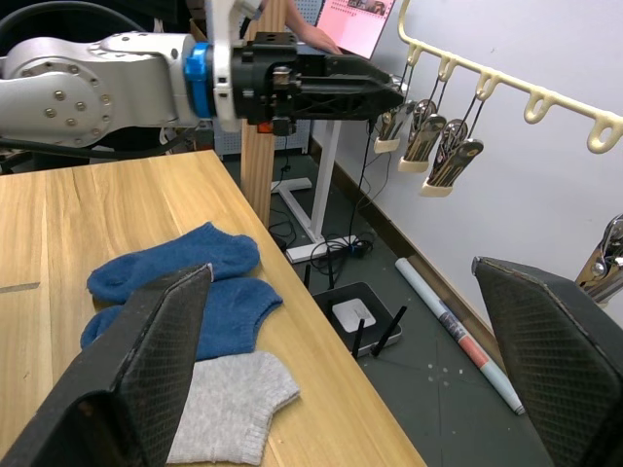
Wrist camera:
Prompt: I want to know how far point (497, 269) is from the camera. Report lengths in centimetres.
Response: About 9.5cm.

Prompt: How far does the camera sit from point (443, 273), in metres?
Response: About 1.273m.

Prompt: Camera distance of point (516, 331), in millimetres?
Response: About 85mm.

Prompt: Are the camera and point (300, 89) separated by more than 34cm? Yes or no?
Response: No.

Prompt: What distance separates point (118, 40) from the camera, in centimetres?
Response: About 24.7cm.

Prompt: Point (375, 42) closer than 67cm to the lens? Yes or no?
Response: No.

